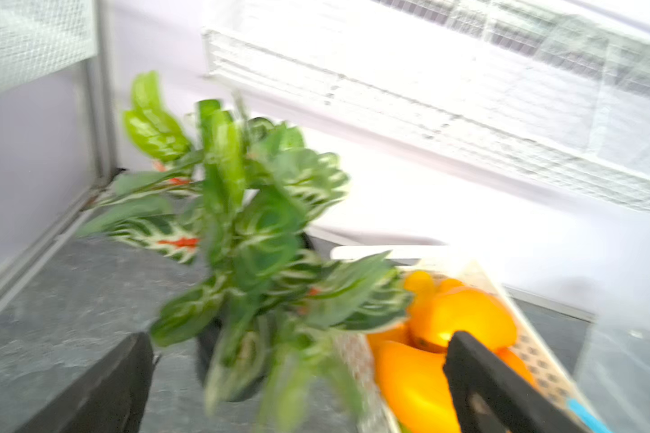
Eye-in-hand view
From where this photo was taken, how far away is the orange fruit at (410, 369)? A rough figure will do. -> 287 mm
Tell me if the orange fruit at (410, 369) is further right than the fingers. (yes/no) -> yes
how about the orange fruit at (410, 369), up or down from the gripper axis in the gripper cam? -> down
